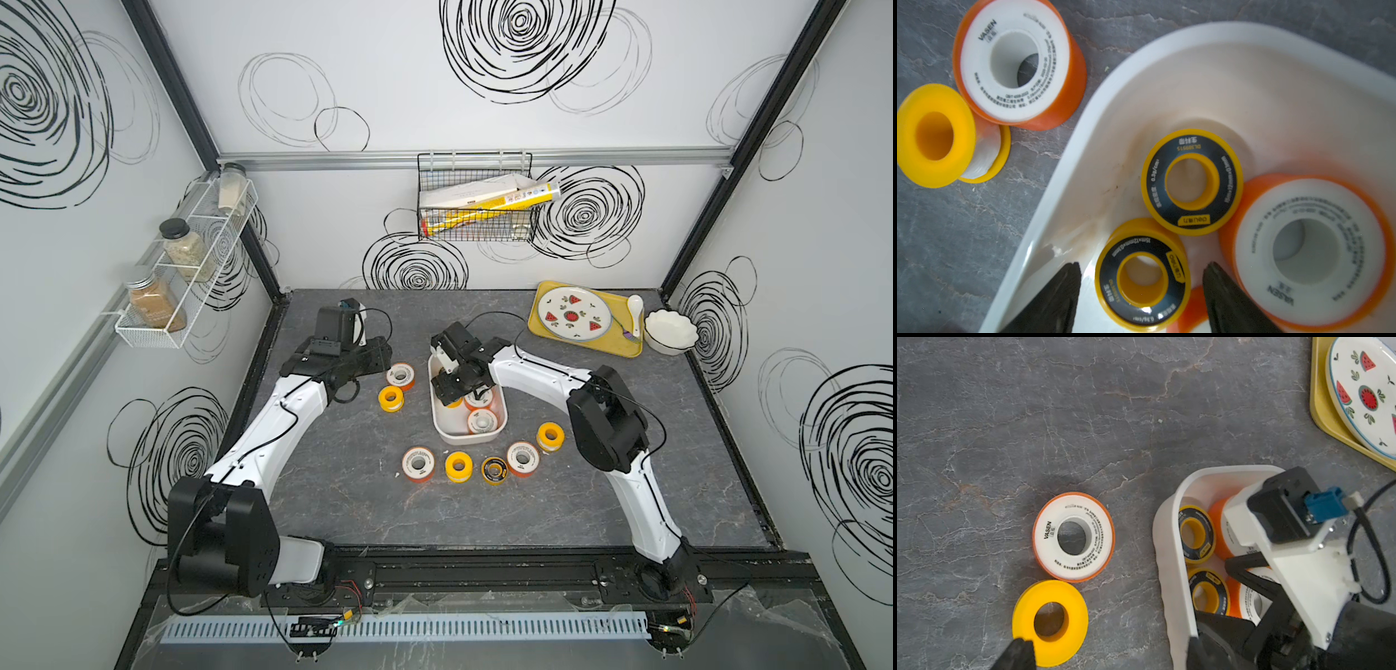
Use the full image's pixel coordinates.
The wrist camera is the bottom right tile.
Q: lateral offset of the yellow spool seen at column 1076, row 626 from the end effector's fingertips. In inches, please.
left 1 in
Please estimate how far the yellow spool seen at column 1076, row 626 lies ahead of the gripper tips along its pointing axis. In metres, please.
0.10 m
